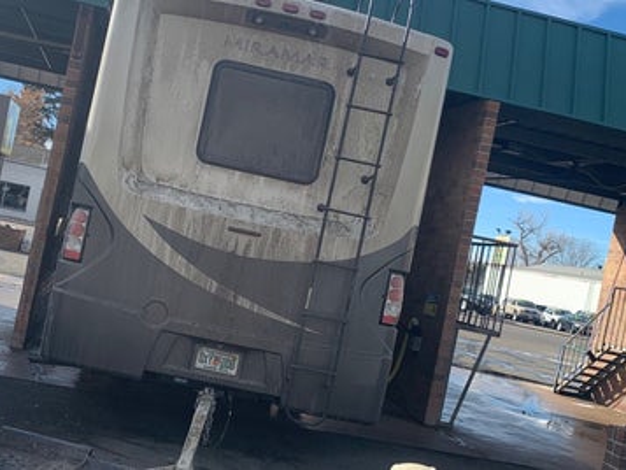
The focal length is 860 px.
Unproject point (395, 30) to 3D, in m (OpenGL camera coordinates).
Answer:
(0.53, 1.34, -5.74)

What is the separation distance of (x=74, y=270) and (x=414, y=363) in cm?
558

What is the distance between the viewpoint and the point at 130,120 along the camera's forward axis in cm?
547

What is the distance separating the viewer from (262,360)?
18.1 feet

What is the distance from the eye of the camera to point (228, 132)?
5.63 m

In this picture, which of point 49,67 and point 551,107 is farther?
point 49,67

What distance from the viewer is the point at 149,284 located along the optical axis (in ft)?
17.7

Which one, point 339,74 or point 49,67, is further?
point 49,67

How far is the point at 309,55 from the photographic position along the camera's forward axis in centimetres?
570

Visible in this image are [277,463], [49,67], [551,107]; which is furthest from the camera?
[49,67]

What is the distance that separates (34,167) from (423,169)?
41.9 m

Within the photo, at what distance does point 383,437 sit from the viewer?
8.31 m

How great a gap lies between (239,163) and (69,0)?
430 centimetres

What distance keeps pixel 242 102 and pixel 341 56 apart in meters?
0.71

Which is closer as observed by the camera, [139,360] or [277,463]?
[139,360]

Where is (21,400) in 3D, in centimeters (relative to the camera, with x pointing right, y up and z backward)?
(-240, -137, -693)

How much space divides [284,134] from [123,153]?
1.07 metres

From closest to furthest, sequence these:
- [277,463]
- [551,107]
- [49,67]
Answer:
[277,463], [551,107], [49,67]

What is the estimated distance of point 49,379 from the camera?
7757 millimetres

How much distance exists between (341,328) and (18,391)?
10.4 feet

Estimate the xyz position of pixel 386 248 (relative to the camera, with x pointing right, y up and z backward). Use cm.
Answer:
(48, -9, -574)

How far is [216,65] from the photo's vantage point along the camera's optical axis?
221 inches

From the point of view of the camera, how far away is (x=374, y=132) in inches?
227
